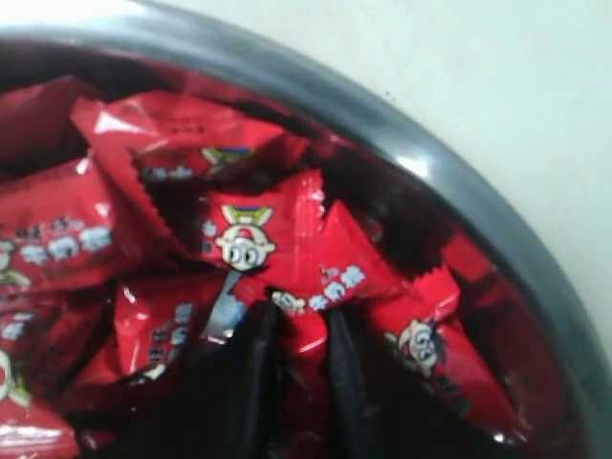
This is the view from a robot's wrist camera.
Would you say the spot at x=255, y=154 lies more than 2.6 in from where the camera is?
yes
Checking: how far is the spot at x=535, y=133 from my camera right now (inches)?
4.4 in
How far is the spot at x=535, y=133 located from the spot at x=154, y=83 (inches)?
3.4 in
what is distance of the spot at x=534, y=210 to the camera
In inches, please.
4.6 in
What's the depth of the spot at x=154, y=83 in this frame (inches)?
3.2 in
